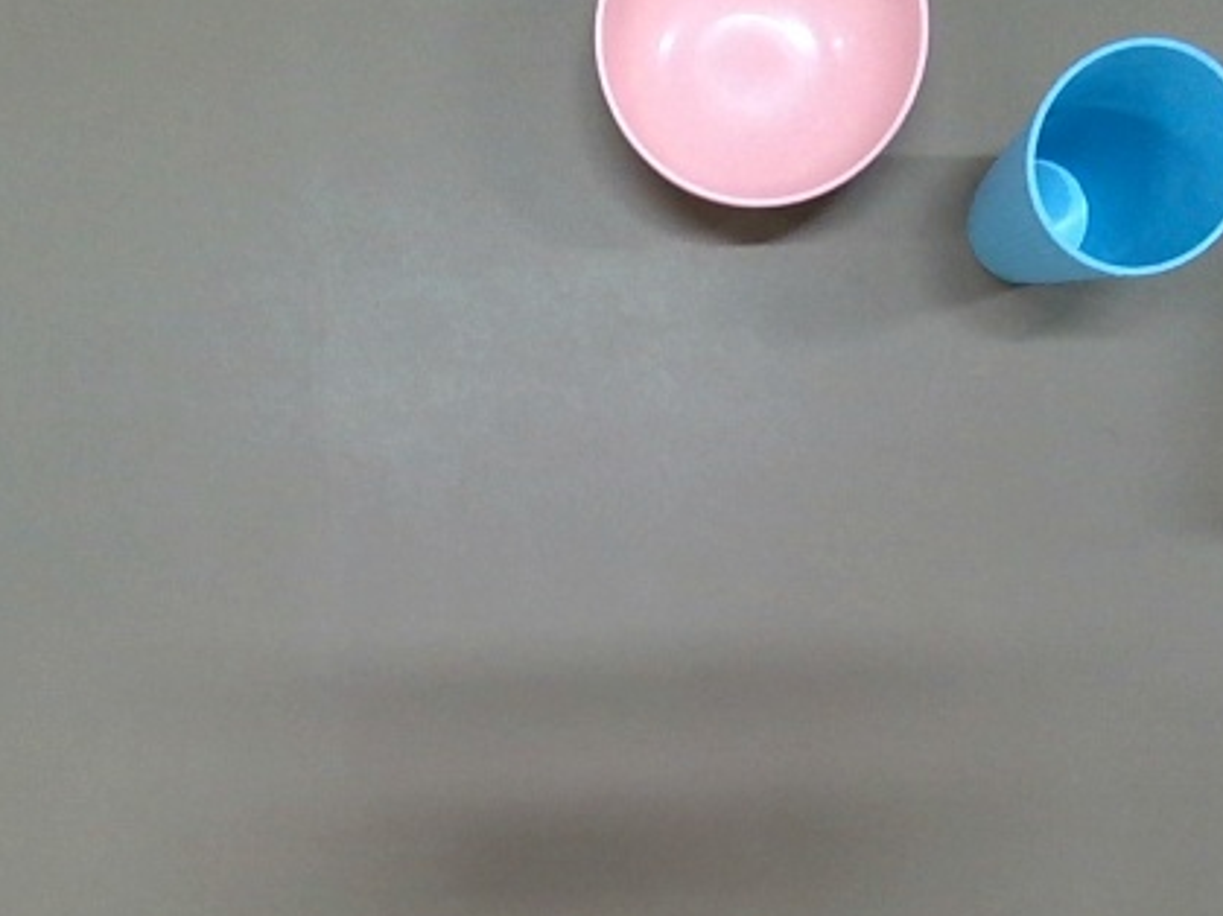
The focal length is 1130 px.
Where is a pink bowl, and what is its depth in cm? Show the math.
Location: (760, 51)
Edges: (599, 67), (920, 67)
Size in the image = 920 − 599 = 321 px
True size ≈ 13.2 cm
Depth = focal length × true size ÷ size in the image = 1130 × 13.2 ÷ 321 = 46.5 cm
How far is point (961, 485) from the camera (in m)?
0.533
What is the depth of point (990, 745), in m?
0.550
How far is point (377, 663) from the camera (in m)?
0.548
